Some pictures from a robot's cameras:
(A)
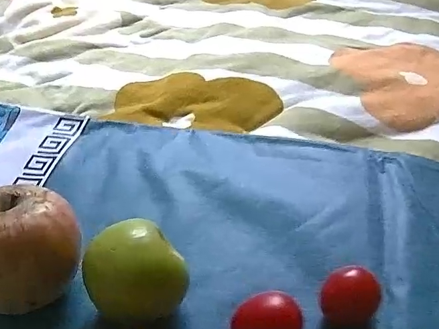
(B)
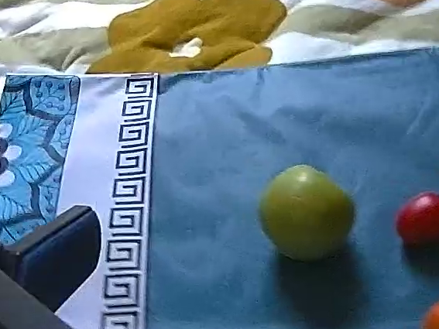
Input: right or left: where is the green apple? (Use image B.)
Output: right
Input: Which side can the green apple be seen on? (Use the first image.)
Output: left
